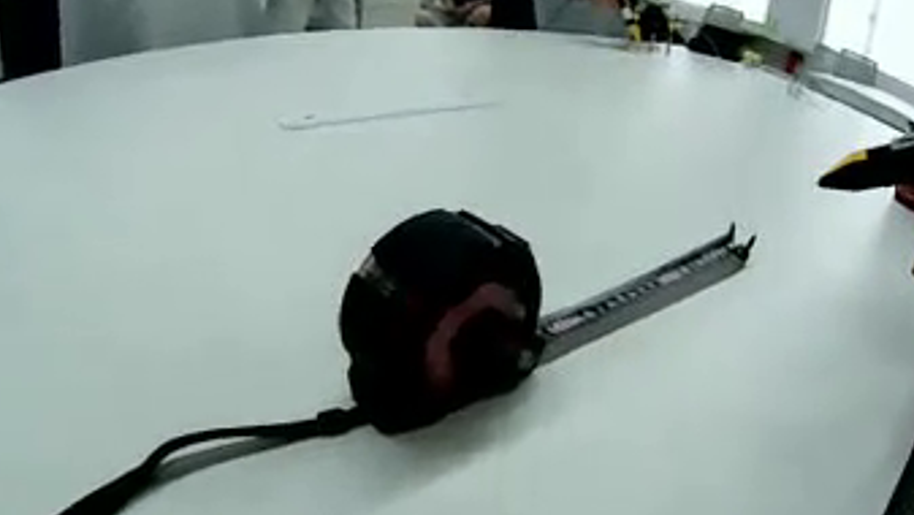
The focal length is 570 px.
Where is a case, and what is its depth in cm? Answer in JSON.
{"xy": [438, 315], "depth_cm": 20.7}
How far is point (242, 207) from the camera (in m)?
0.401
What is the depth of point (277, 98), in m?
0.649
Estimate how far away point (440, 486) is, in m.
0.220
